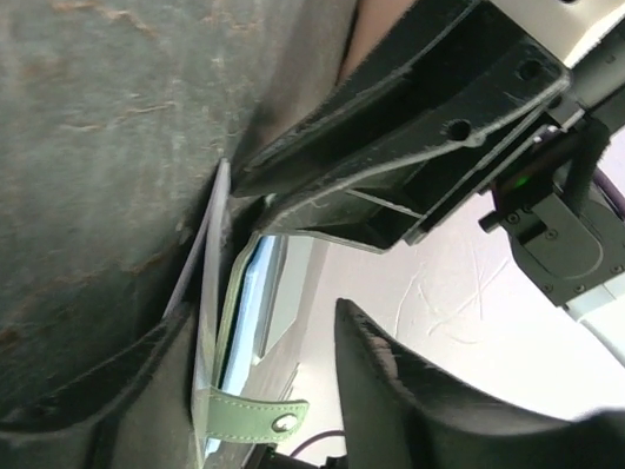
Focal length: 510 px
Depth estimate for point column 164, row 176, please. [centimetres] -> 12.8 centimetres
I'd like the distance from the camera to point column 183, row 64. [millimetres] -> 122 millimetres
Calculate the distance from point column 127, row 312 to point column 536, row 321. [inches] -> 30.0 inches
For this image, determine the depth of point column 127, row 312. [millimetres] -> 128 millimetres
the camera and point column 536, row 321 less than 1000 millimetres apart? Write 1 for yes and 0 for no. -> 1
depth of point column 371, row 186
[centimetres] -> 20.8 centimetres
